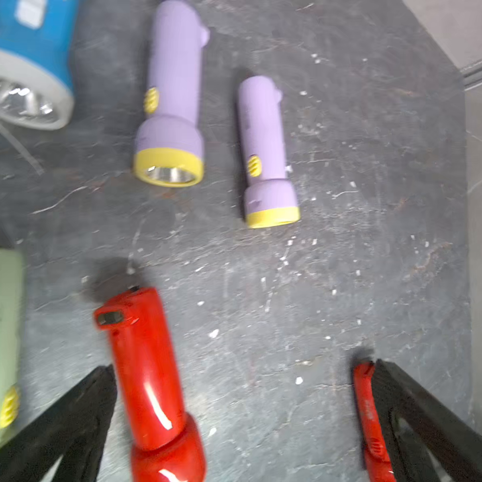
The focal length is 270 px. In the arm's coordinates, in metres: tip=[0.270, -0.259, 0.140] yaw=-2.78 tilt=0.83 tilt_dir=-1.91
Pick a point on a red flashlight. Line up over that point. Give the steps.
Red flashlight: pixel (166, 452)
Where the gripper would land: (162, 333)
Offset right in the picture ≈ 0.004 m
Offset up in the picture ≈ -0.065 m
Picture right, in the arm's axes = (cos(yaw), sin(yaw)) = (cos(-2.78), sin(-2.78)) = (-0.935, -0.354)
Picture up, in the arm's axes = (-sin(yaw), cos(yaw)) = (0.354, -0.935)
Move = offset right × picture right + offset up × picture up = 0.004 × (-0.935, -0.354) + (-0.065) × (0.354, -0.935) = (-0.027, 0.059) m
New position = tip + move = (0.270, -0.259) + (-0.027, 0.059) = (0.243, -0.200) m
Distance to move = √((-0.027)² + 0.059²) = 0.065 m
Lined up to begin with (within 0.02 m)? 0.065 ≥ 0.02, so no
